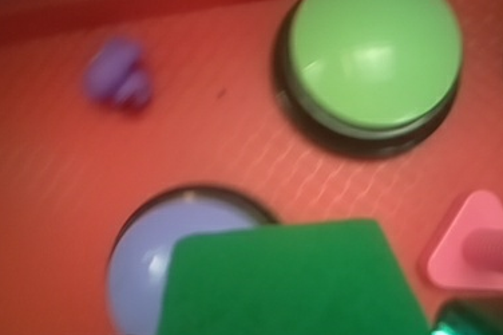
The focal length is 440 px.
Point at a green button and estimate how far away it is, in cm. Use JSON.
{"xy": [376, 35], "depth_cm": 18.1}
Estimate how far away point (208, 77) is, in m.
0.22
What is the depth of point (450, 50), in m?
0.18
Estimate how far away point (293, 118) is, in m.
0.21
